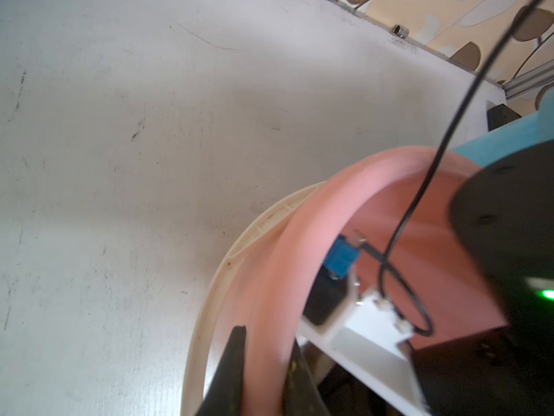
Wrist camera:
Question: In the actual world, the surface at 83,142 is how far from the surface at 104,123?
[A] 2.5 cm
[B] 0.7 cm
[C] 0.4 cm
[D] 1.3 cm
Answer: [A]

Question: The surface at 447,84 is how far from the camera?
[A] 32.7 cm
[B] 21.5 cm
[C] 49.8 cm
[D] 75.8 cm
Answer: [C]

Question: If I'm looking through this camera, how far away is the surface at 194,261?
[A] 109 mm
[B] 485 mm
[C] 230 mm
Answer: [C]

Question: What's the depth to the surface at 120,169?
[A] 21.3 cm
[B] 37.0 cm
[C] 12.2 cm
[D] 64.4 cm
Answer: [A]

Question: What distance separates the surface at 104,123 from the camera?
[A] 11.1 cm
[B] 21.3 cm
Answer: [B]

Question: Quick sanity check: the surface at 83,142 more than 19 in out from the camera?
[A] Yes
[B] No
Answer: [B]

